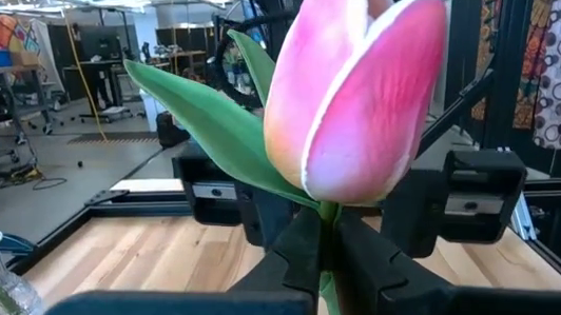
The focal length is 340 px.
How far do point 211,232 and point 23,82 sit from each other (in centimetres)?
513.9

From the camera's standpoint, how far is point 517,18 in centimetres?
49.2

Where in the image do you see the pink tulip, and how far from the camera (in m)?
(351,90), 0.080 m

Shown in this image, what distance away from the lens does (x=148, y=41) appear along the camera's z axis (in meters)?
4.741

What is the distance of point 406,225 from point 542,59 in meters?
3.124

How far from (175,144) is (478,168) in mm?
3942

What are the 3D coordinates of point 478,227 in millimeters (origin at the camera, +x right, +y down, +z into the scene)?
(108, 38, 180)

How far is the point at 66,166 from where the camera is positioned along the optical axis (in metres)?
3.670

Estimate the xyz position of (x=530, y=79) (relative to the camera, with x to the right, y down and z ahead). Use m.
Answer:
(1.992, -0.622, 2.625)

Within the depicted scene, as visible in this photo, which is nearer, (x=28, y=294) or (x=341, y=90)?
(x=341, y=90)

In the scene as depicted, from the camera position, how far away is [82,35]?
15.585 ft

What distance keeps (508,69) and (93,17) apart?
5362mm

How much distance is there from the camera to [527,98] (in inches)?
105.06

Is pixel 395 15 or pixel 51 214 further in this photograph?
pixel 51 214

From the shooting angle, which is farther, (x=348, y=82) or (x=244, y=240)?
(x=244, y=240)

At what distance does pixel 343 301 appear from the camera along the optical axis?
0.267ft

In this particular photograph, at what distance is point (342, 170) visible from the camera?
86 millimetres

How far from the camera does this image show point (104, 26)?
4731 mm
